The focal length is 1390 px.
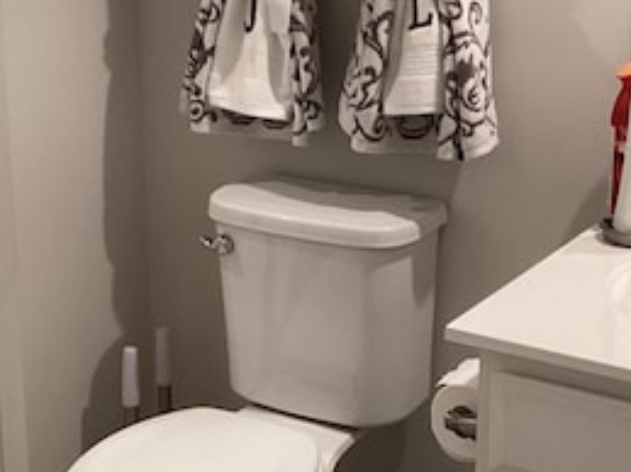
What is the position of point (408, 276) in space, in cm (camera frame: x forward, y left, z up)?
(218, -14, -6)

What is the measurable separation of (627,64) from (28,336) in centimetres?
109

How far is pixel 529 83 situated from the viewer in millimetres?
2125

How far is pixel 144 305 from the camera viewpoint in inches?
104

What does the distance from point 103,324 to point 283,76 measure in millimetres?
643

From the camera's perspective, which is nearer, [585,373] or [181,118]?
[585,373]

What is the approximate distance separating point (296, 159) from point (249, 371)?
1.21 ft

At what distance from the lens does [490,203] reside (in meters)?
2.21

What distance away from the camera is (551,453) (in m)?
1.63

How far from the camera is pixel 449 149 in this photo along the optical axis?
205 cm

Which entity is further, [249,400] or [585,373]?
[249,400]

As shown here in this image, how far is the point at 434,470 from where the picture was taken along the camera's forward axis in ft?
7.89

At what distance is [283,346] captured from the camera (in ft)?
7.39

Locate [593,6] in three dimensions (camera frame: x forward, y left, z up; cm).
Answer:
(203, -41, 34)

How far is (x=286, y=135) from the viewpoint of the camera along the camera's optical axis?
2.25m

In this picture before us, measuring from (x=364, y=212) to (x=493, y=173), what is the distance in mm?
215

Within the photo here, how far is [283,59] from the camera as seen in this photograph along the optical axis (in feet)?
7.14

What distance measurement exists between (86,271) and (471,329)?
1.04 meters

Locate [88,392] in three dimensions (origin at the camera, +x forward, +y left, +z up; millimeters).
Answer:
(2534, 413, -286)

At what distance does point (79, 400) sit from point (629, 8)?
47.0 inches
